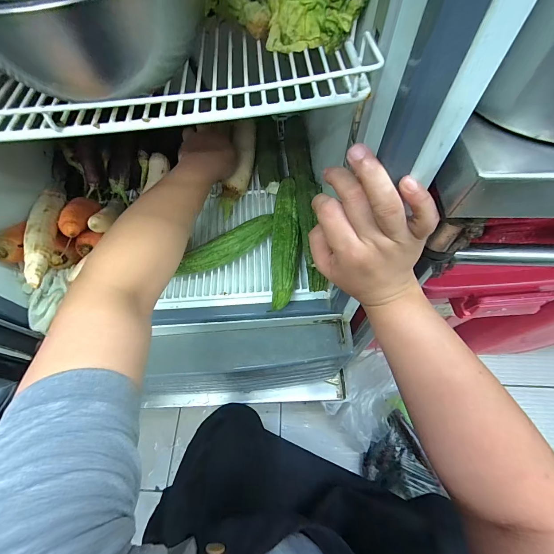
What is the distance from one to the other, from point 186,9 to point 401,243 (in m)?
0.217

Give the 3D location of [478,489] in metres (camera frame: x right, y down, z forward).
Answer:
(0.164, 0.173, 0.235)

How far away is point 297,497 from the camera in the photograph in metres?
0.498

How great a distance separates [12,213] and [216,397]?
553 mm

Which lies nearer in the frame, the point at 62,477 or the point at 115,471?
the point at 62,477

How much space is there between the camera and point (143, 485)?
771mm

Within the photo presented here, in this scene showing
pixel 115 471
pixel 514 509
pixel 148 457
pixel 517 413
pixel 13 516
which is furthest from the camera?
pixel 148 457

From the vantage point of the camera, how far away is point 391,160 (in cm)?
19.8

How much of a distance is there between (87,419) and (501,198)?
74.1 centimetres

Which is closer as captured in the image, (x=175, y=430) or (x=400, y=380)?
(x=400, y=380)

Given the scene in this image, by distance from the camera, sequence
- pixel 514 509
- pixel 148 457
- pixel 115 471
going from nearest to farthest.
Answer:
pixel 115 471, pixel 514 509, pixel 148 457

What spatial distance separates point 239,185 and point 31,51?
35.7cm

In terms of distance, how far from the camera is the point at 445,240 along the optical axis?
281mm

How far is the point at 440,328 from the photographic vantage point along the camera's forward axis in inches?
10.73

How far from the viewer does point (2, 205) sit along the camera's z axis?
39.8 centimetres

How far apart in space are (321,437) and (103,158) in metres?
0.869

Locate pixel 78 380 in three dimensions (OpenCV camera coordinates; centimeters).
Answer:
(-14.0, 7.3, 19.9)

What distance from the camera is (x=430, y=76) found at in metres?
0.154

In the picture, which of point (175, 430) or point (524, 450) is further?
point (175, 430)

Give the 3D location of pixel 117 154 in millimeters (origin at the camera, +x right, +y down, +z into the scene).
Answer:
(-277, -212, 492)

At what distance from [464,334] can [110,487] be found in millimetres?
849

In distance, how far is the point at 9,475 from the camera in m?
0.147

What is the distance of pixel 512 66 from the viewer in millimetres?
186
